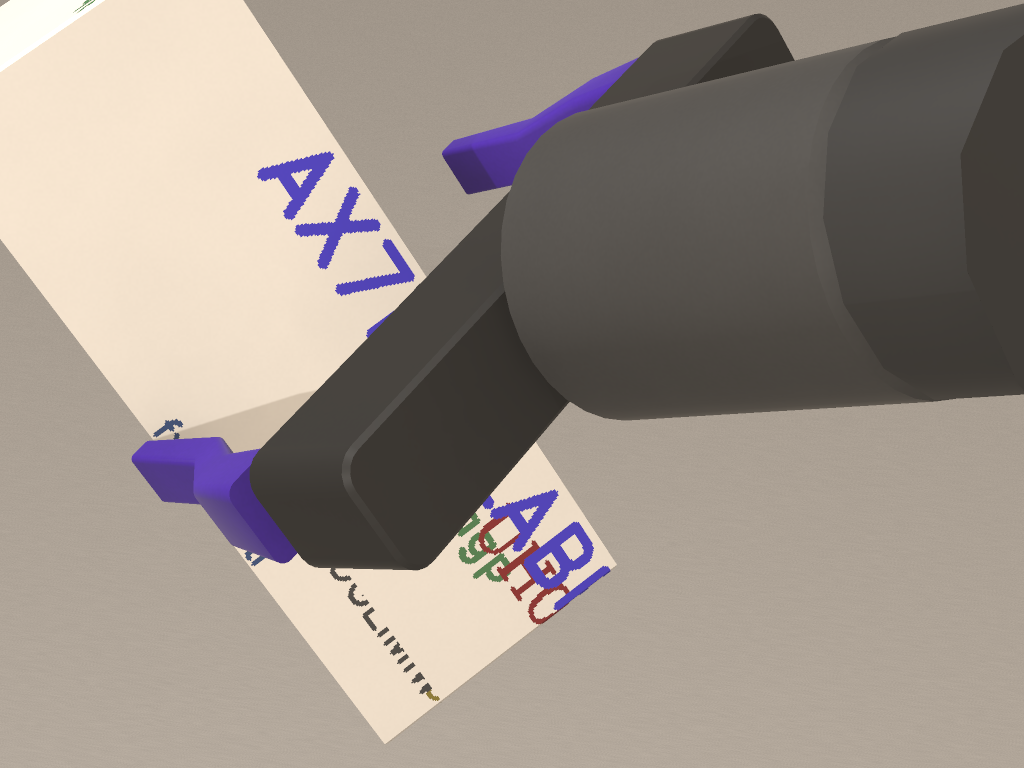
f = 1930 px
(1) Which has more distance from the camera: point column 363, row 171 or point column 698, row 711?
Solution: Point column 363, row 171.
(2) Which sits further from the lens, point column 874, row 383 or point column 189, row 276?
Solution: Point column 189, row 276.
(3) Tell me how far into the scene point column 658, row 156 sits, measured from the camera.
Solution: 31.1 centimetres.
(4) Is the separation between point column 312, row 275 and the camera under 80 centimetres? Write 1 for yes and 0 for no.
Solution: 1
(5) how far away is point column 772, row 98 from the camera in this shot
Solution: 29.8 centimetres.
